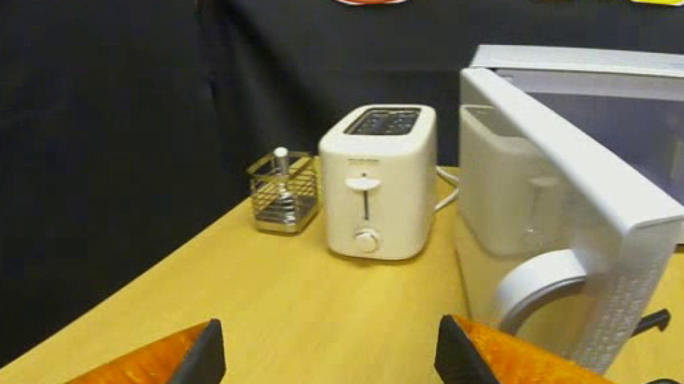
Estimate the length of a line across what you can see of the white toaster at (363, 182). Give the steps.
True size: about 12.5 cm
Edges: (322, 182), (435, 182)
Size in the image = 435 - 322 = 113 px
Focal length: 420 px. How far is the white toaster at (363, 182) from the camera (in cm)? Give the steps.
Distance = focal length * true size / size in the image = 420 * 12.5 / 113 = 46.5 cm
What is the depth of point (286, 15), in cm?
81.9
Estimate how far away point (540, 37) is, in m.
0.707
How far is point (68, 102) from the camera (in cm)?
65.5
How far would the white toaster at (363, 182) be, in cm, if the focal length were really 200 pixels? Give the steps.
Distance = focal length * true size / size in the image = 200 * 12.5 / 113 = 22.1 cm
